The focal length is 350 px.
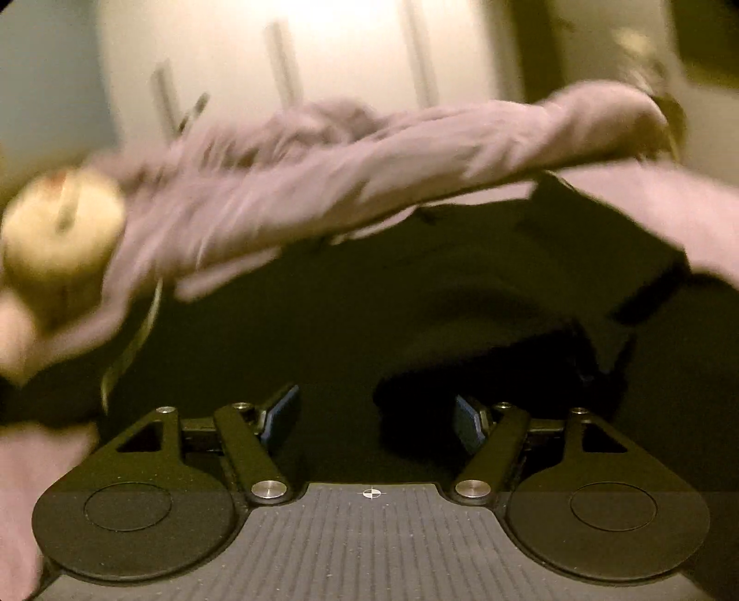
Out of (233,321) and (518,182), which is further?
(518,182)

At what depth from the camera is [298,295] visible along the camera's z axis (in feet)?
1.10

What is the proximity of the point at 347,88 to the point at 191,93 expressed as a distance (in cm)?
99.4

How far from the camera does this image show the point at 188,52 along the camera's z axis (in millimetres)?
1490

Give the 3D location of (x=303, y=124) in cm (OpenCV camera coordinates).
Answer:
(-16.4, -44.6, 75.1)

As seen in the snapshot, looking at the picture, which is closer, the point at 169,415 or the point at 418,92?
the point at 169,415

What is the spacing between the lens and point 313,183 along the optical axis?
1.667ft

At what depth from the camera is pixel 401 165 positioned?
503 millimetres

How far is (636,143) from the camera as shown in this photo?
54.7cm

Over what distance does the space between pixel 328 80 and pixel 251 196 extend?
5.515ft

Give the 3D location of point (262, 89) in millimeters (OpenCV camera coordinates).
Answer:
(-650, -1308, 1712)

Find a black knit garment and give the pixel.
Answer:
[415, 296]

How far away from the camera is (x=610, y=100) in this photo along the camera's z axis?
500 millimetres

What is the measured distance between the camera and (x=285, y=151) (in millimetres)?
726

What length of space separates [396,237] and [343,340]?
0.651 ft

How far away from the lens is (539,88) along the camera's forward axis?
274.5 cm

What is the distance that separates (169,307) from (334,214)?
10.72 inches

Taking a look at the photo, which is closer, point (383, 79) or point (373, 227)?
point (373, 227)
